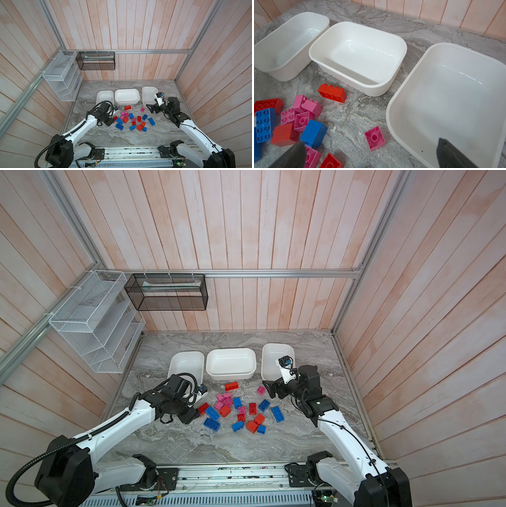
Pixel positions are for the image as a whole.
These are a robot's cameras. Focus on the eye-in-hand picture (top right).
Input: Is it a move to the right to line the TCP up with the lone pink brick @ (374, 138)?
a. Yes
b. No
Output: a
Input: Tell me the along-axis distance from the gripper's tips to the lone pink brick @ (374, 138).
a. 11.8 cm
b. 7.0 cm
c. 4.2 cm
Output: a
